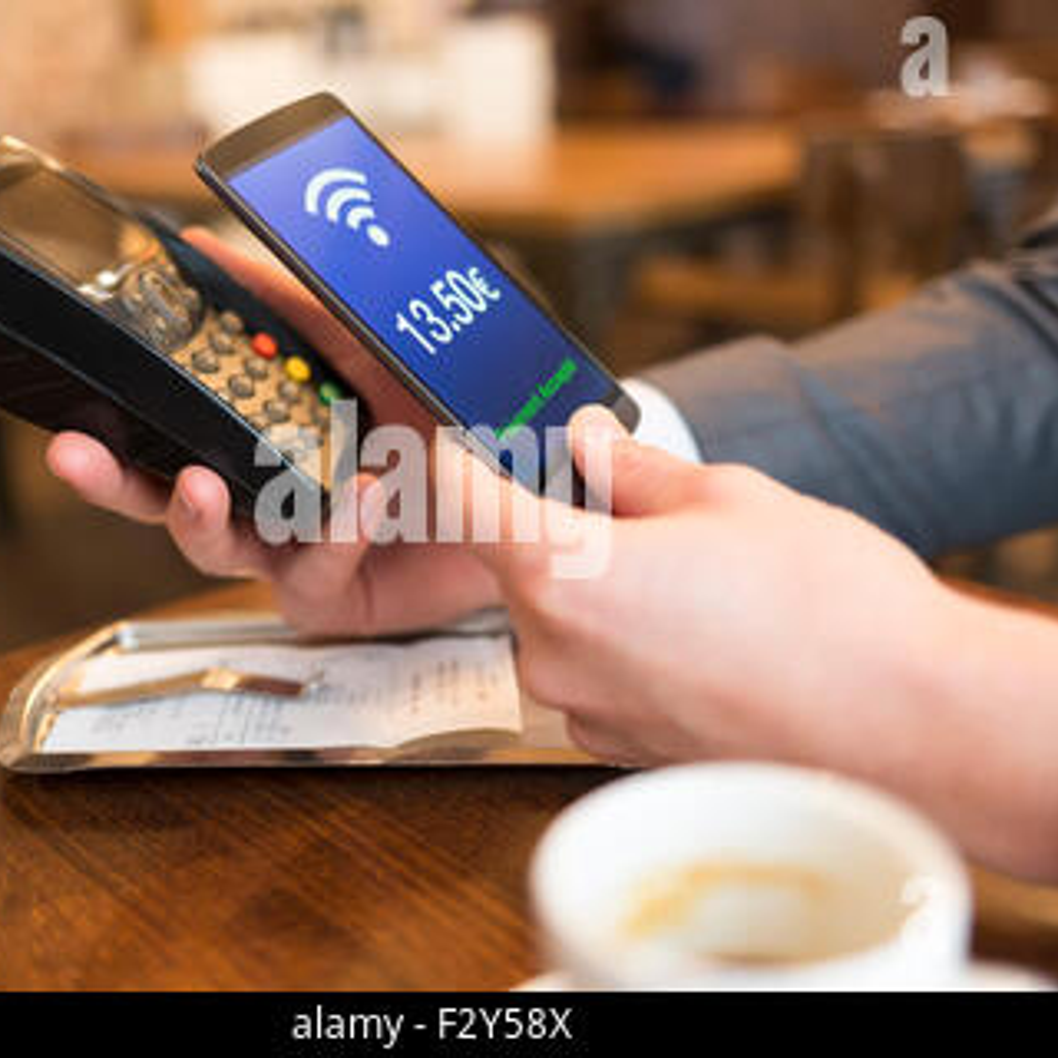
Seen from the camera, which is farther off, the white coffee cup or the receipt? Format: JSON
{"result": "receipt"}
